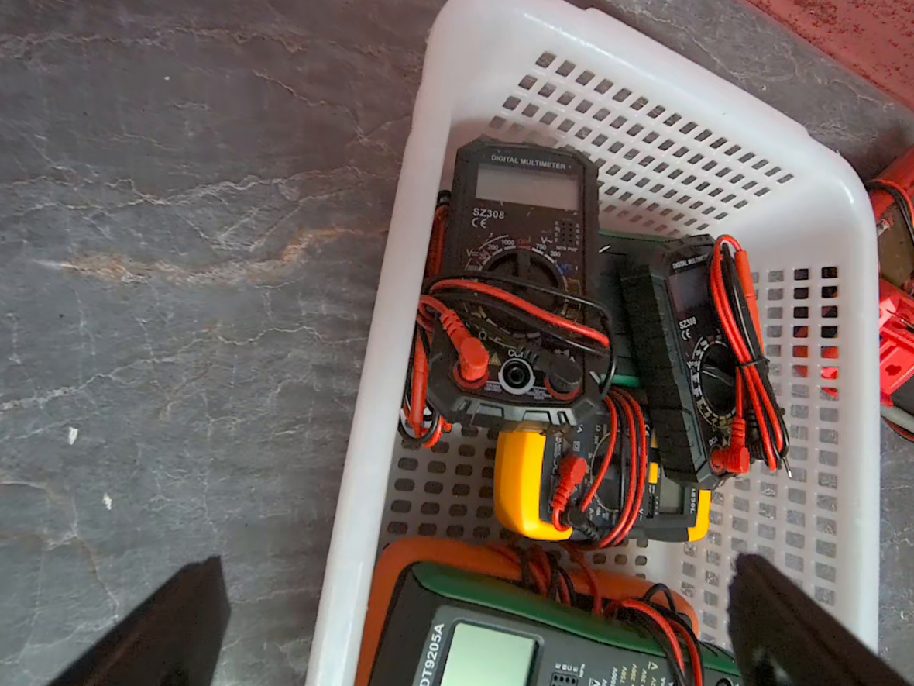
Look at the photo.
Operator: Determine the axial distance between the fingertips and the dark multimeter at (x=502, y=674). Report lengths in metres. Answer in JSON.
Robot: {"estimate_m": 0.048}
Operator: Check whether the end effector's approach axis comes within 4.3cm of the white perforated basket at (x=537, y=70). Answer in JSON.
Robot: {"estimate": false}
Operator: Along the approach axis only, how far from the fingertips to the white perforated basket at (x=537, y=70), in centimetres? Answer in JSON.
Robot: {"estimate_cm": 17.5}
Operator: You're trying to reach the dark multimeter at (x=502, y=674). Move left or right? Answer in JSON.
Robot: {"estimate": "right"}
